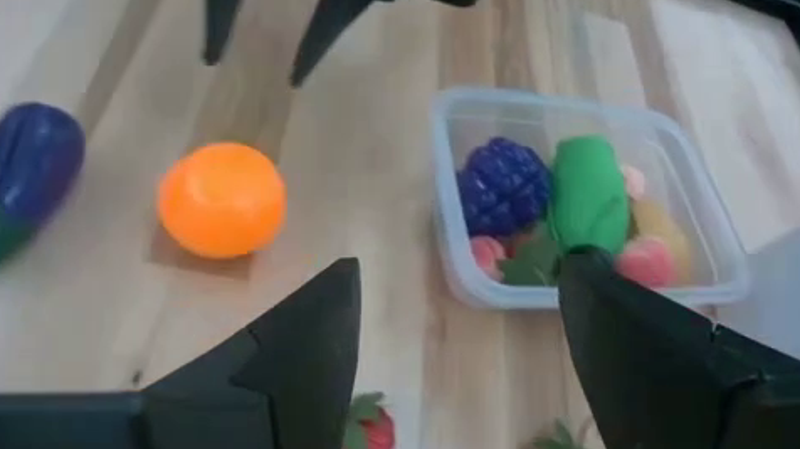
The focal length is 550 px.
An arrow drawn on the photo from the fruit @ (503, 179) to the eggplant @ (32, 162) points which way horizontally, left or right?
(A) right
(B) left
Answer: B
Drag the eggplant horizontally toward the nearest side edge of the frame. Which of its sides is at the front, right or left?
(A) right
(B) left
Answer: B
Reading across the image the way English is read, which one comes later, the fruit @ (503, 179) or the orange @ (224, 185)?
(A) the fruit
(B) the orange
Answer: A
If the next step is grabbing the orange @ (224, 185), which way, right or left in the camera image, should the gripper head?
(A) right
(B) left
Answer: B
